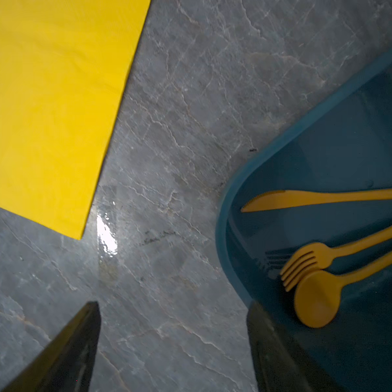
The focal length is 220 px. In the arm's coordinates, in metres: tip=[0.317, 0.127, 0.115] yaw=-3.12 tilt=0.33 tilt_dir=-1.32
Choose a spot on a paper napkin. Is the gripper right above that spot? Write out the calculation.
Paper napkin: pixel (4, 101)
Spot straight below the gripper: (179, 231)
Gap right in the image: about -0.151 m
Gap up in the image: about 0.105 m
Image right, in the arm's axes = (cos(yaw), sin(yaw)) = (cos(-3.12), sin(-3.12)) = (-1.000, -0.022)
Image up, in the arm's axes = (-sin(yaw), cos(yaw)) = (0.022, -1.000)
Move = gap right * image right + gap up * image up = -0.151 * (-1.000, -0.022) + 0.105 * (0.022, -1.000) = (0.153, -0.102) m
New position = tip + move = (0.317, 0.127) + (0.153, -0.102) = (0.470, 0.025) m
Distance to move = sqrt(0.153^2 + (-0.102)^2) = 0.184 m
Lined up (within 0.02 m)? 0.184 >= 0.02, so no
